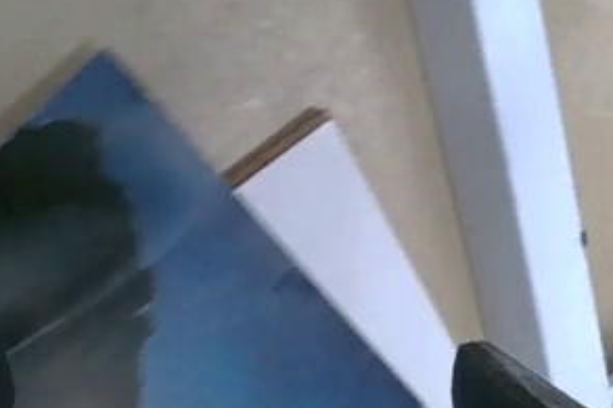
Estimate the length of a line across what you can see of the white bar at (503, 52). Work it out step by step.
Real size ≈ 2.8 cm
Edge pixels: (425, 67), (546, 44)
Size in pixels = √((546 − 425)² + (67 − 44)²) = 123 px
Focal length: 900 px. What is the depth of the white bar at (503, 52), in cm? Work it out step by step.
Depth = focal length × real size / size in pixels = 900 × 2.8 / 123 = 20.5 cm
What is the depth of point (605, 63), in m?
0.247
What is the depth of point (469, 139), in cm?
21.6
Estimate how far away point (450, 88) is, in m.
0.214
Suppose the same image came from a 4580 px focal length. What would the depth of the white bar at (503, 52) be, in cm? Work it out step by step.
Depth = focal length × real size / size in pixels = 4580 × 2.8 / 123 = 104.3 cm
